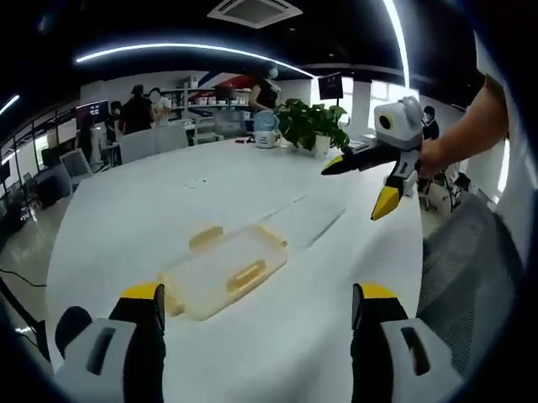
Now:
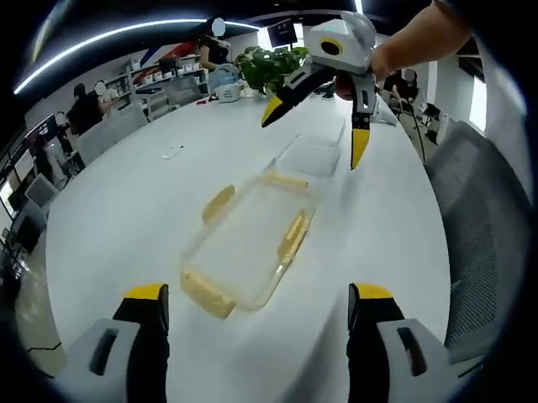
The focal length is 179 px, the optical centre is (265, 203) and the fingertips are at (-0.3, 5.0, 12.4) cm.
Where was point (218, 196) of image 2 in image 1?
[205, 232]
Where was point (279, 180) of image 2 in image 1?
[263, 233]
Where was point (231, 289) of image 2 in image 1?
[185, 299]
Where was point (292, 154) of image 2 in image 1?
[286, 215]
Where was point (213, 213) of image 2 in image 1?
[200, 243]
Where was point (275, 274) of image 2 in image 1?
[223, 301]
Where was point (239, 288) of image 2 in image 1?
[193, 301]
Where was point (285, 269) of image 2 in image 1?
[232, 301]
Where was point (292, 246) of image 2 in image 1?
[242, 286]
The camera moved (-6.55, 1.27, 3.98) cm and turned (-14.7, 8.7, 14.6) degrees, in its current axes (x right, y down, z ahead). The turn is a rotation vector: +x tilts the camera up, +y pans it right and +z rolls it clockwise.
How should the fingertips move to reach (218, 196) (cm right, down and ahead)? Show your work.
In image 1: (205, 232)
Lens distortion: small
Without the rotation = (205, 232) rotated by (14.7, -8.7, -14.6) degrees = (179, 205)
Parallax in x = 179 − 218 = -39 px
Pixels from centre = 179 − 265 = -86 px
Depth = (focal length × move right − pixels from centre × move ahead) / parallax = (179 × (-6.55) − (-86) × 3.98) / (-39) = (-1172.45 − (-342.28)) / (-39) = -830.17 / (-39) = 21.3 cm
Right of the camera = (x − centre x) × depth / focal length = (218 − 265) × 21.3 / 179 = -5.6 cm
Down from the camera = (y − centre y) × depth / focal length = (196 − 203) × 21.3 / 179 = -0.8 cm
Offset = (right, down, depth) − fingertips = (-5.6, -0.8, 21.3) − (-0.3, 5.0, 12.4) = (-5.3, -5.8, 8.9) cm
Between the fingers? no
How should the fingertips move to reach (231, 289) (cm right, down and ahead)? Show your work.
In image 1: (185, 299)
Lens distortion: too large to triangulate
Estimated depth ≈ 15.8 cm
Right of the camera ≈ -3.3 cm
Down from the camera ≈ 8.4 cm
Offset = (right, down, depth) − fingertips = (-3.3, 8.4, 15.8) − (-0.3, 5.0, 12.4) = (-3.0, 3.4, 3.4) cm
Between the fingers? no
